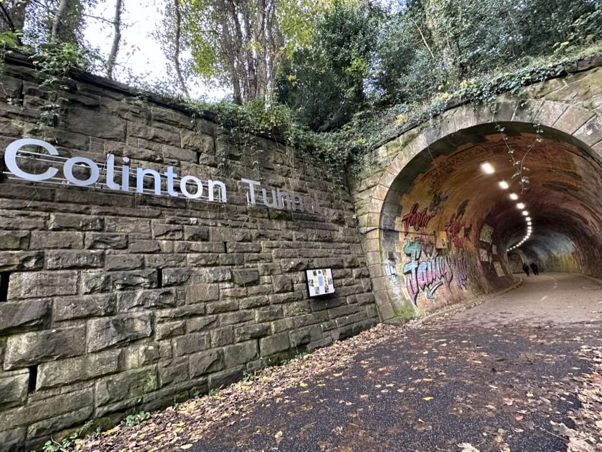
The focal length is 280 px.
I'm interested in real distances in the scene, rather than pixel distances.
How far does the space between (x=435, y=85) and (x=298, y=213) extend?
5.96 meters

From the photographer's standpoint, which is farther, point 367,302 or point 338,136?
point 338,136

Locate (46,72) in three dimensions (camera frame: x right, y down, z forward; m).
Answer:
(-3.29, -1.98, 3.57)

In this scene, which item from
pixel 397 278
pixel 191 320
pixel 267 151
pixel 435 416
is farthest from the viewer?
pixel 397 278

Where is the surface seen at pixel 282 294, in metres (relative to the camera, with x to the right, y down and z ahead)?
(-0.33, 1.21, 4.92)

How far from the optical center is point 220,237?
446 cm

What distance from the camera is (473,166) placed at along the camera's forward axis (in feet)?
25.5

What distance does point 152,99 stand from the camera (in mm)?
4352

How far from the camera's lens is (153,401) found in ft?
10.8

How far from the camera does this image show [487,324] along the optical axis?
5.86m

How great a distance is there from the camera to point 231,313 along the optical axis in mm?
4215

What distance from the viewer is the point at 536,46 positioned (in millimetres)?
6621

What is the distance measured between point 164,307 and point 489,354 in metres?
4.55

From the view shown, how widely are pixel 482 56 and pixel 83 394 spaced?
10839mm

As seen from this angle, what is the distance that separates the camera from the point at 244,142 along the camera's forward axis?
210 inches

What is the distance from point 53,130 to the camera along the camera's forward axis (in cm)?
348

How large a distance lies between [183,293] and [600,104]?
7.07 metres

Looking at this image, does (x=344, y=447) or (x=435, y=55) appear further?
(x=435, y=55)

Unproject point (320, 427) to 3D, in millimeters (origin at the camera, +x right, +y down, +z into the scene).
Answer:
(178, 1878, 2582)

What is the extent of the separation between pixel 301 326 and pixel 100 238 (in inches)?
134

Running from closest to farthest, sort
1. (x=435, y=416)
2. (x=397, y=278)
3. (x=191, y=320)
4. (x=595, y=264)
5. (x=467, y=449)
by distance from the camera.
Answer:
(x=467, y=449) → (x=435, y=416) → (x=191, y=320) → (x=397, y=278) → (x=595, y=264)

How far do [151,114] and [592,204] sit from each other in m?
12.7

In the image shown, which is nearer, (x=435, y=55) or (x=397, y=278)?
(x=397, y=278)
